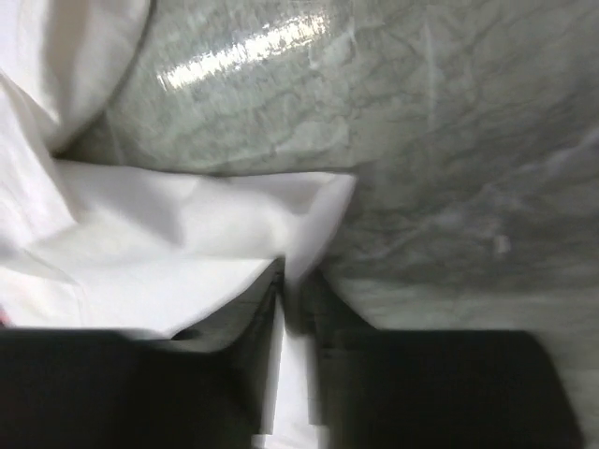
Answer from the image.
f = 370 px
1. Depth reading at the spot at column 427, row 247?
Its depth is about 5 in.
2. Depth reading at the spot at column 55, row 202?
Its depth is about 6 in.
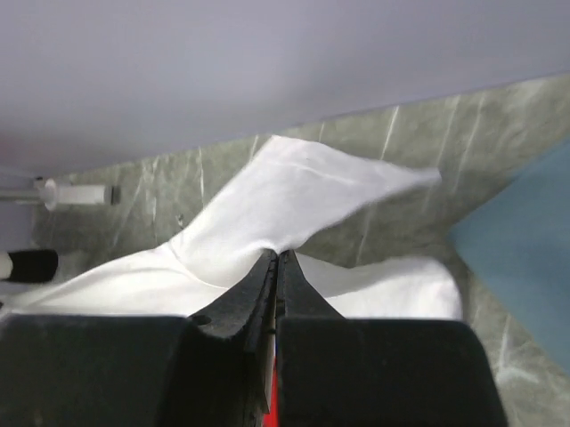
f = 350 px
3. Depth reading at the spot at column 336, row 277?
Its depth is about 11 in.
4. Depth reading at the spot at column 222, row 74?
Its depth is about 9 in.
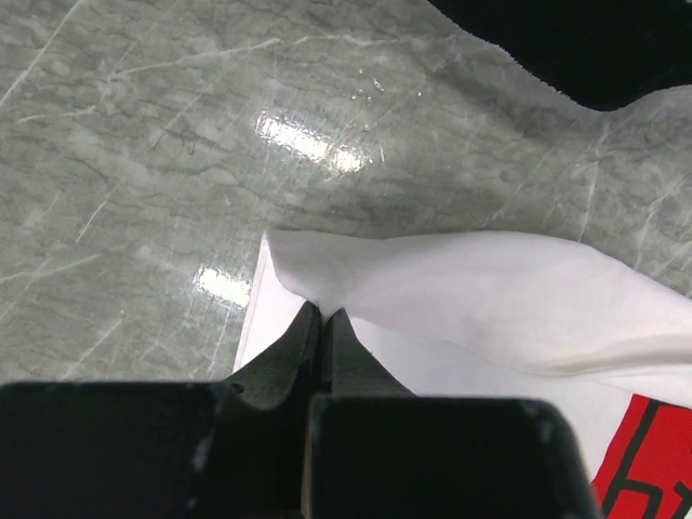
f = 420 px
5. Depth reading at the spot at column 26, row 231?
Its depth is about 9 in.
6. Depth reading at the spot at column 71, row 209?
Its depth is about 9 in.
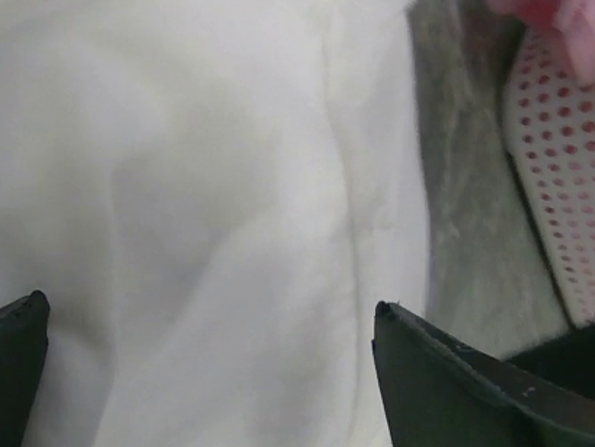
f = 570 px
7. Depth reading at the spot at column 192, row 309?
Its depth is about 7 in.
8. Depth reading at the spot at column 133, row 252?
Its depth is about 7 in.
